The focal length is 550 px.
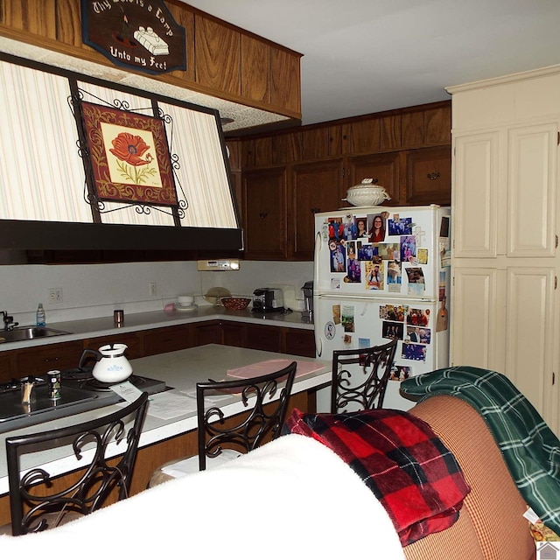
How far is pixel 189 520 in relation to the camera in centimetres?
95

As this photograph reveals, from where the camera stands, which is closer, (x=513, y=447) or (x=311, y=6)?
(x=513, y=447)

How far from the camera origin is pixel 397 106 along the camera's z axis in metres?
3.81

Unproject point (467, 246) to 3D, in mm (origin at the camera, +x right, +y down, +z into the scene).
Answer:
(1187, -213, 3459)

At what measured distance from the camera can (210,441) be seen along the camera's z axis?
1.77m

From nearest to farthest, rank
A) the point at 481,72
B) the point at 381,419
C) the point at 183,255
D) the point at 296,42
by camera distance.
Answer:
the point at 381,419, the point at 296,42, the point at 481,72, the point at 183,255

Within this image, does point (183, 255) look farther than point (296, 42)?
Yes

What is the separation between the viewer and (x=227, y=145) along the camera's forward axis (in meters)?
4.86

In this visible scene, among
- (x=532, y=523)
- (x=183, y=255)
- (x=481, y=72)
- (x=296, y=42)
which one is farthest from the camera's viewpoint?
(x=183, y=255)

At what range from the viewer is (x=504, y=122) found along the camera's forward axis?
3279 mm

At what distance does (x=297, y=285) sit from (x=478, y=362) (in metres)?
1.95

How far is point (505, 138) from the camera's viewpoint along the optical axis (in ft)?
10.8

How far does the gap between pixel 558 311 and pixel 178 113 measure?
2.36 metres

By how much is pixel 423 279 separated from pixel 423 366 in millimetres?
537

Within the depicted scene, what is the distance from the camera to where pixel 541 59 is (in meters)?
2.92

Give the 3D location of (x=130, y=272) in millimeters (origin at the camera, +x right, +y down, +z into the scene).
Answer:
(-1315, -66, 4820)

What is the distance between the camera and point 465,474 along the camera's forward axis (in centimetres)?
162

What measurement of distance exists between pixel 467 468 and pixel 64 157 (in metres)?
1.66

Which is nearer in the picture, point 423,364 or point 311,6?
point 311,6

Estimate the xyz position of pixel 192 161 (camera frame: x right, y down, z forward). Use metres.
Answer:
(-0.37, -0.51, 2.35)

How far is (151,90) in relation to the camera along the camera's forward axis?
89.3 inches

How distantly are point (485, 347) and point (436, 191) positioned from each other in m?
1.10

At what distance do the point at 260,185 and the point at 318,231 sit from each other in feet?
3.65
